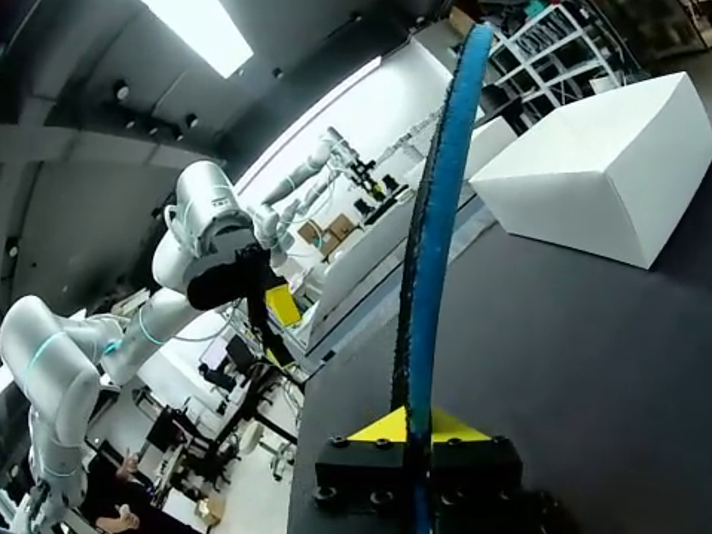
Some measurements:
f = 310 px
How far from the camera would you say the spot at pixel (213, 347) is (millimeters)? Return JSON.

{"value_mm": 4926}

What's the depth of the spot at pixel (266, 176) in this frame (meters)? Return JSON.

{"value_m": 4.548}

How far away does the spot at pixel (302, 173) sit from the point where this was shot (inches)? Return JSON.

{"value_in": 57.9}

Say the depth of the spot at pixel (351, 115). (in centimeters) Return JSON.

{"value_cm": 435.0}

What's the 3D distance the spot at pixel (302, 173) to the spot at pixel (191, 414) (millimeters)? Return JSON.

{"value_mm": 5198}

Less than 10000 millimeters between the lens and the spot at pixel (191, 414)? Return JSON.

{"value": true}

